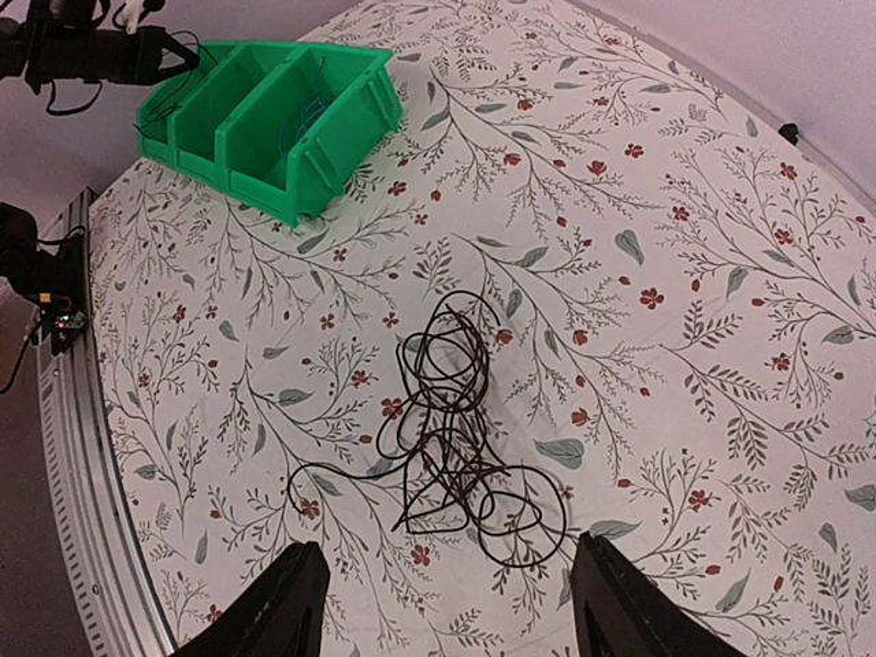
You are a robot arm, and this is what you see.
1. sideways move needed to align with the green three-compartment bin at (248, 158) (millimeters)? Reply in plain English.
For the fingers to line up with the green three-compartment bin at (248, 158), the hand should shift 194 mm to the left.
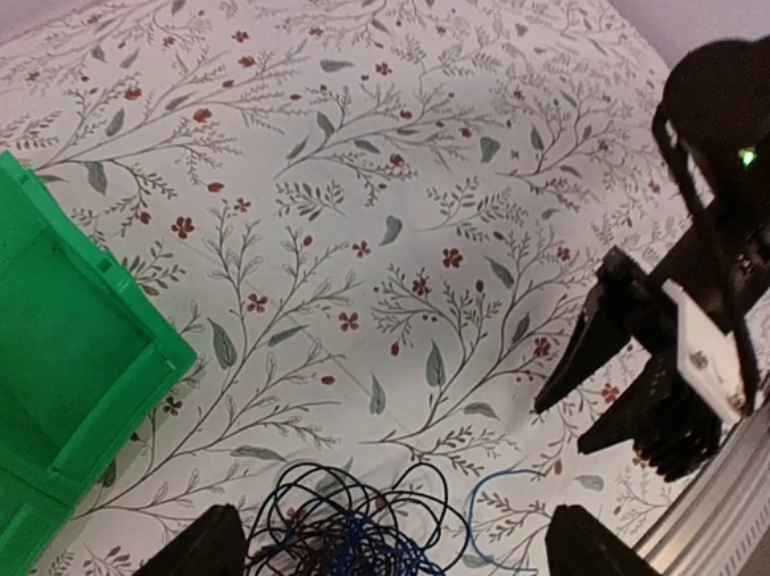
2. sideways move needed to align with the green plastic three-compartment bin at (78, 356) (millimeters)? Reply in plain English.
For the fingers to line up with the green plastic three-compartment bin at (78, 356), the hand should shift 207 mm to the left.
